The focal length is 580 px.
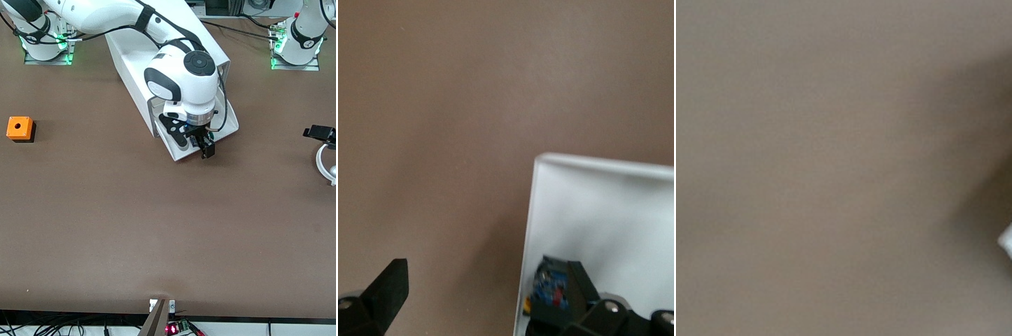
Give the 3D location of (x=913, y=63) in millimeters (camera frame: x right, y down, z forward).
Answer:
(54, -79, 453)

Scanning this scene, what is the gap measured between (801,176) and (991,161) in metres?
0.170

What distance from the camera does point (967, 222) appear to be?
0.523m

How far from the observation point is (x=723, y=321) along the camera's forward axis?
0.482 meters

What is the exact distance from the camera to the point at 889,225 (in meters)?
0.498

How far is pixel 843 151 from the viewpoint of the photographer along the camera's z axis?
46.1cm

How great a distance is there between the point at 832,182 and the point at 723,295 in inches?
4.91

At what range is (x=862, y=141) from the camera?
0.463 meters

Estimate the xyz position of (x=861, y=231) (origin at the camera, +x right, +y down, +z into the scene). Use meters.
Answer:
(0.015, 0.054, 0.491)

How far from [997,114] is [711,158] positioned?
23.4 cm

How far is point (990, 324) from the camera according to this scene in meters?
0.579

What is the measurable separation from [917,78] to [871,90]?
0.127 ft

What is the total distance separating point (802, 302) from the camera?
498 millimetres

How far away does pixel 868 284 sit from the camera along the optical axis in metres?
0.512

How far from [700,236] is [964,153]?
22.3cm

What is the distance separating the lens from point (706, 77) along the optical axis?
413 mm

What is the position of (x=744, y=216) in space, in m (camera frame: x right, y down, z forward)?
(-0.074, 0.038, 0.455)

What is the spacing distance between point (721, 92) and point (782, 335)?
0.214m
